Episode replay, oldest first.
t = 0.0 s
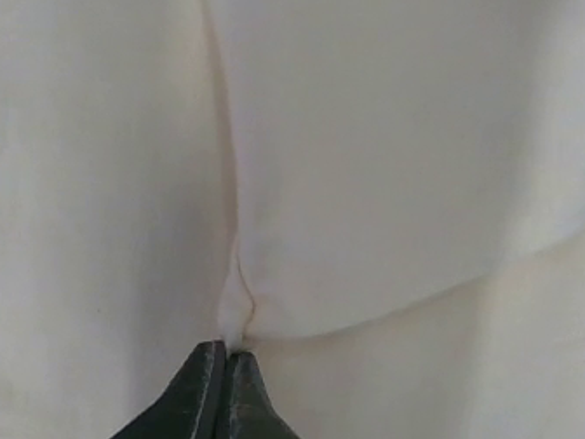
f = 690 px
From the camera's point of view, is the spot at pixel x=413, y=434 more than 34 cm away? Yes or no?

No.

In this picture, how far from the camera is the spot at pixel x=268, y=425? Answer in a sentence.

In camera coordinates, the spot at pixel x=268, y=425 has a depth of 9.4 cm.

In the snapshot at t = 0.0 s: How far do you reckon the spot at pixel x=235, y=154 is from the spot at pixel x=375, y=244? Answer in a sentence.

Going straight from the spot at pixel x=235, y=154 to the spot at pixel x=375, y=244 covers 3.7 cm.

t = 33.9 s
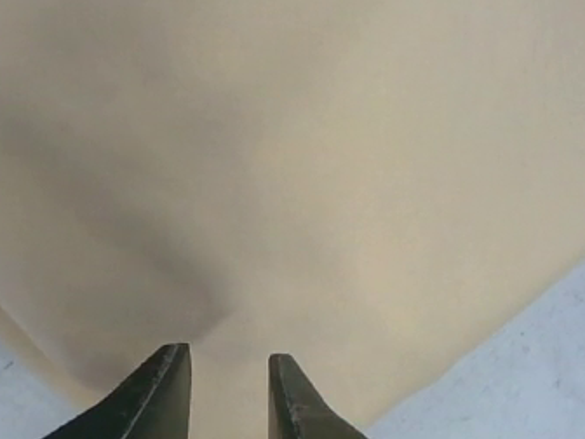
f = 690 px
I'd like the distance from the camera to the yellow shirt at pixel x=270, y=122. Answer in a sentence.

The distance from the camera to the yellow shirt at pixel x=270, y=122 is 18.0 cm.

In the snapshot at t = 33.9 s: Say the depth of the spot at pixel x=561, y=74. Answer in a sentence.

From where the picture was taken, the spot at pixel x=561, y=74 is about 21.5 cm away.

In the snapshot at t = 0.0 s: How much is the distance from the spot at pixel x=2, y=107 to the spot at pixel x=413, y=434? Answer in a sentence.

The vector from the spot at pixel x=2, y=107 to the spot at pixel x=413, y=434 has a length of 12.2 cm.

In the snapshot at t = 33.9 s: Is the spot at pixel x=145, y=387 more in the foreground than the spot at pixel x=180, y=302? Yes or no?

Yes.

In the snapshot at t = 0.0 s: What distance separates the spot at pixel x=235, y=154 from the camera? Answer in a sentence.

The camera sees the spot at pixel x=235, y=154 at a depth of 14.9 cm.

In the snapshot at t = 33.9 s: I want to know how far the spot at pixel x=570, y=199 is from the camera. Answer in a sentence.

From where the picture was taken, the spot at pixel x=570, y=199 is about 22.8 cm away.

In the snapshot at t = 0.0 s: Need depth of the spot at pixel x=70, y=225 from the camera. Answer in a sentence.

The spot at pixel x=70, y=225 lies at roughly 15.1 cm from the camera.

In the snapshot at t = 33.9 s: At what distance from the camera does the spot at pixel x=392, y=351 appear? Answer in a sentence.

The spot at pixel x=392, y=351 sits 21.4 cm from the camera.

